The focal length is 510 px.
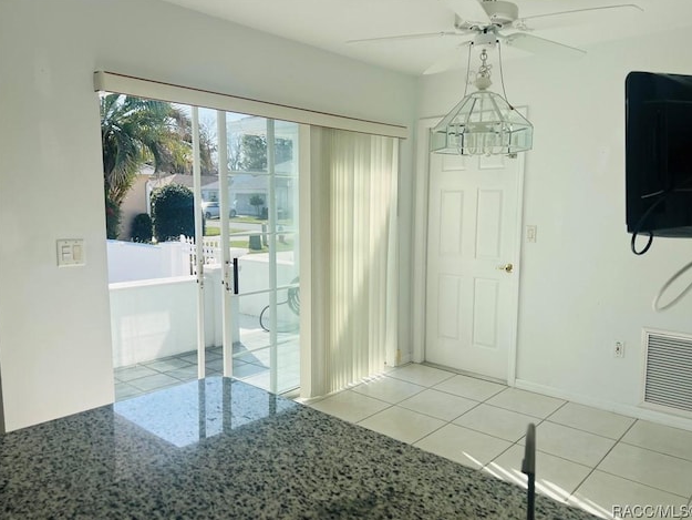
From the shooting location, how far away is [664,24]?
9.74 feet

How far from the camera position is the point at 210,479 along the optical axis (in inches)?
36.5

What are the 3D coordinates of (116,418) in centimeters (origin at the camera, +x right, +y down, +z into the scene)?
(-54, 37, 119)

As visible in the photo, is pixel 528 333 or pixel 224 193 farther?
pixel 528 333

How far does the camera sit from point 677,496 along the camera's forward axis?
8.05 ft

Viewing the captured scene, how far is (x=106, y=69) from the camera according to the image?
95.5 inches

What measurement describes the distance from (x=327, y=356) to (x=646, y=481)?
203 cm

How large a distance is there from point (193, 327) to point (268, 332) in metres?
1.48

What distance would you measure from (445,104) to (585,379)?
2.35 meters

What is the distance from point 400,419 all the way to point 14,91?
8.97 feet

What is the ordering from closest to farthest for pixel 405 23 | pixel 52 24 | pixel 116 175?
pixel 52 24
pixel 405 23
pixel 116 175

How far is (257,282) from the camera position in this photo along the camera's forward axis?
11.1 feet

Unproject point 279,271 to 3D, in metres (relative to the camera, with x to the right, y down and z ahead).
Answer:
(-0.46, 0.08, 3.52)

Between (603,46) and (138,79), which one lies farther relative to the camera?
(603,46)

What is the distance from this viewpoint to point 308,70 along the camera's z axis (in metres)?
3.37

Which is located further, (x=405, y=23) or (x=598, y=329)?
(x=598, y=329)

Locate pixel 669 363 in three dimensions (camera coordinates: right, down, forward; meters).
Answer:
(2.05, 0.65, 3.21)

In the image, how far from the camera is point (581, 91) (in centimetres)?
343

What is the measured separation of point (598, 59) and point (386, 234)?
1903 millimetres

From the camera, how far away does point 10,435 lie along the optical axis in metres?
1.13

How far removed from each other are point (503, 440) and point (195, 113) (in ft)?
8.91

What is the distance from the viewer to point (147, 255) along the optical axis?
5.72m

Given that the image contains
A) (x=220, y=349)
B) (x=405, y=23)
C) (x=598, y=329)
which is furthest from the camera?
(x=220, y=349)
